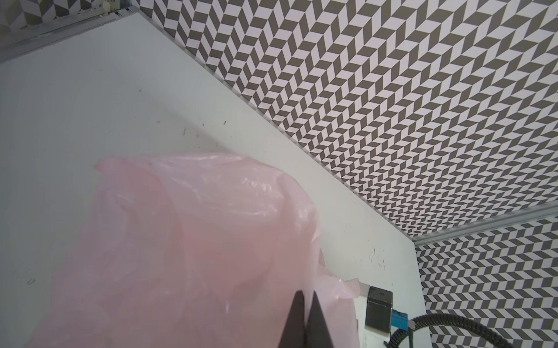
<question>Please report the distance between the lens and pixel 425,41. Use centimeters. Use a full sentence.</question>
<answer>From where the picture was taken, pixel 425,41 is about 38 cm away.</answer>
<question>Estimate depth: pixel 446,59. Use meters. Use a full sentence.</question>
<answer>From the lens, pixel 446,59 is about 0.39 m away.</answer>
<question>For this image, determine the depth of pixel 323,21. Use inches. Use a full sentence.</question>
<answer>Measured from the camera, pixel 323,21 is 15 in away.</answer>
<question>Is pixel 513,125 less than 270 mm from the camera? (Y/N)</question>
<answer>N</answer>
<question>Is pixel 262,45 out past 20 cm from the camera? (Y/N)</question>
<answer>Y</answer>
